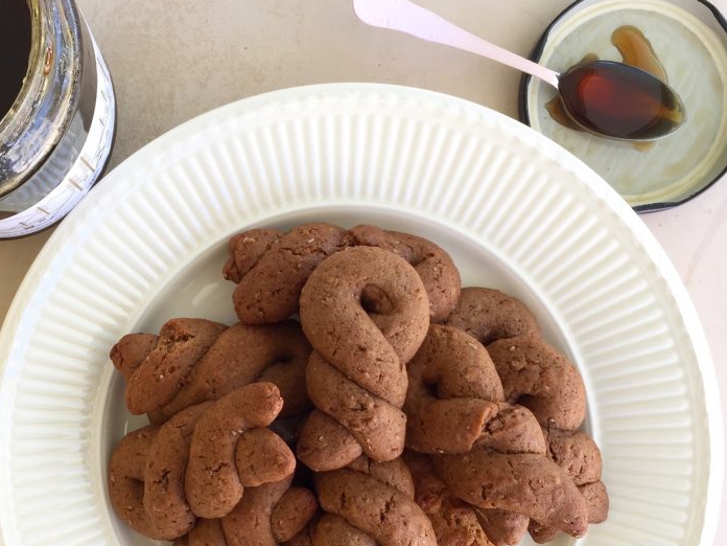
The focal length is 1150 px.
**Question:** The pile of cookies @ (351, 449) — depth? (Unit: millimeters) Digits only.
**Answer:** 350

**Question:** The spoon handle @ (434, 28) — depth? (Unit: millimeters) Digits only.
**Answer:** 419

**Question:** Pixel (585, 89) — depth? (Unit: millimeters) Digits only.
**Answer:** 422

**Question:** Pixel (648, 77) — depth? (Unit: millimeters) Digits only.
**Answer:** 424

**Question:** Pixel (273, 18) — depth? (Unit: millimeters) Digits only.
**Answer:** 429

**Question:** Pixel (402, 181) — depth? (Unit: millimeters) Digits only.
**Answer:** 399

